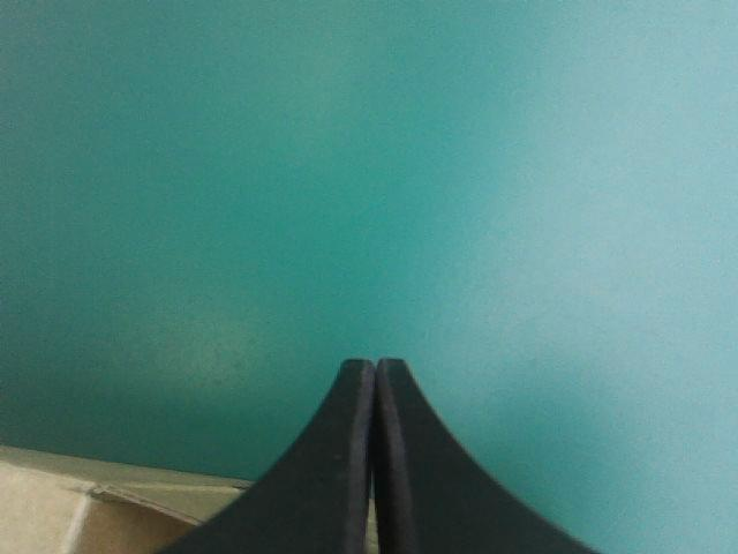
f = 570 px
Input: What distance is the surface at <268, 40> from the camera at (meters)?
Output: 0.361 m
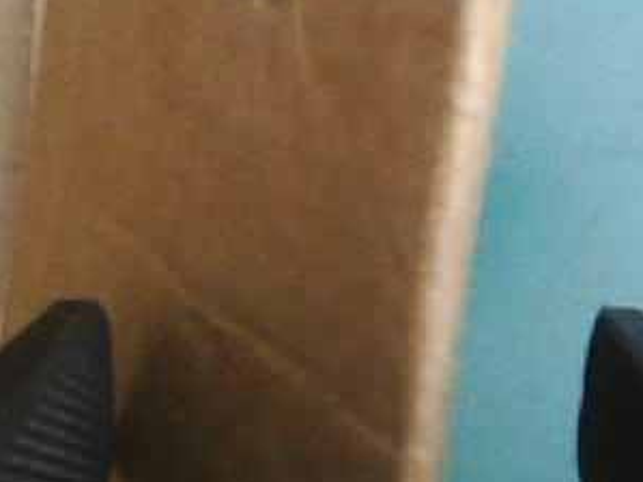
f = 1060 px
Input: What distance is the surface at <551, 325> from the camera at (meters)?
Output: 0.192 m
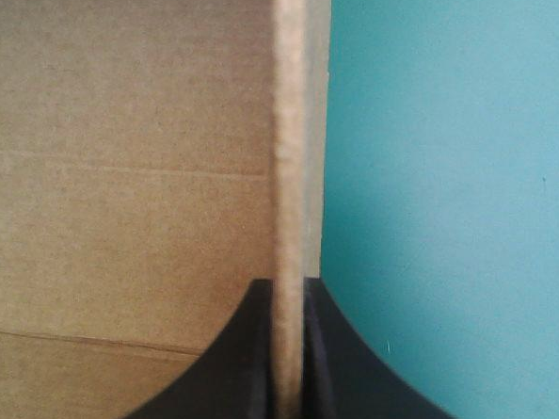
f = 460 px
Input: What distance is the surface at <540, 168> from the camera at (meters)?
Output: 0.317 m
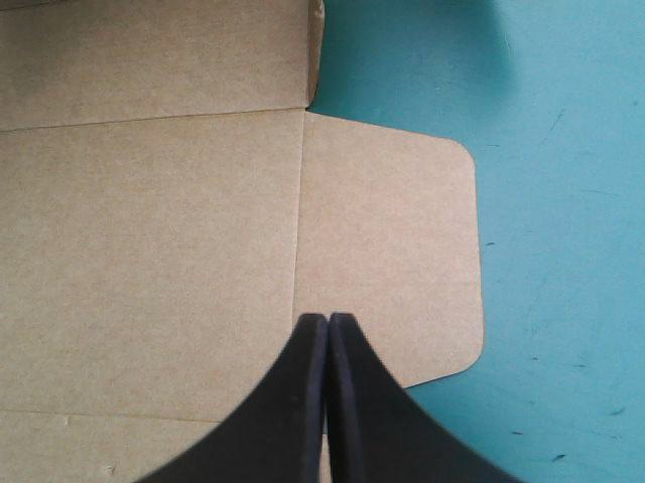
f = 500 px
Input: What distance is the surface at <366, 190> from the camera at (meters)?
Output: 0.278 m
